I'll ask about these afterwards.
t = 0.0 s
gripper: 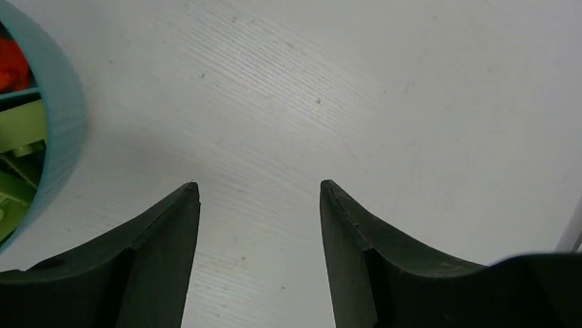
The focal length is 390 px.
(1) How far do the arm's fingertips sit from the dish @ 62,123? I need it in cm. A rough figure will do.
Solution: 10
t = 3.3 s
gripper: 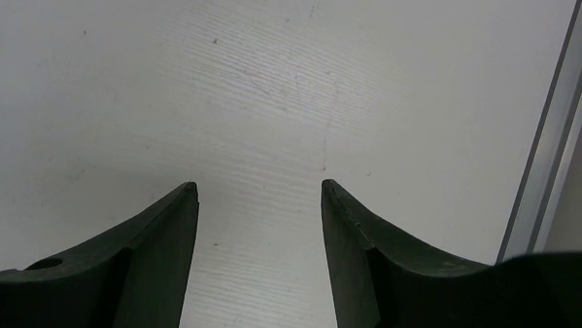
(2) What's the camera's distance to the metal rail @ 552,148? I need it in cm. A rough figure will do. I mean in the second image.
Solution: 34
